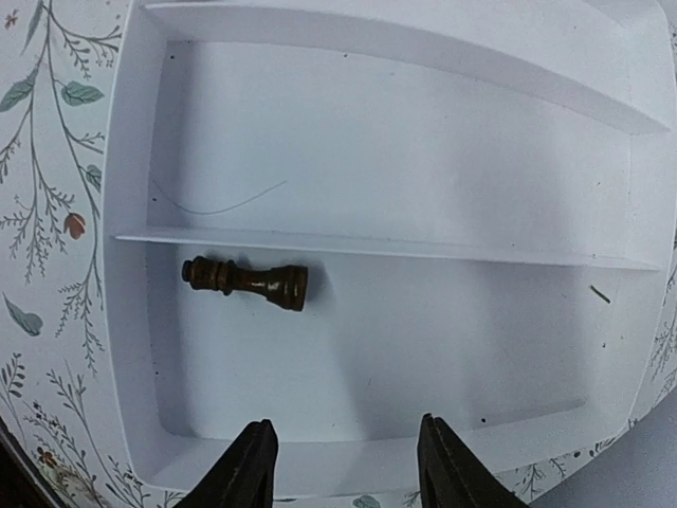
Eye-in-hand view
<question>Given point <209, 399> and point <609, 243>, return the one farther from the camera.</question>
<answer>point <609, 243></answer>
<question>In this image, is point <389, 97> over 30cm away from the camera?</question>
<answer>no</answer>
<question>How far does point <389, 97> sit from point <217, 122>?</question>
<answer>7.1cm</answer>
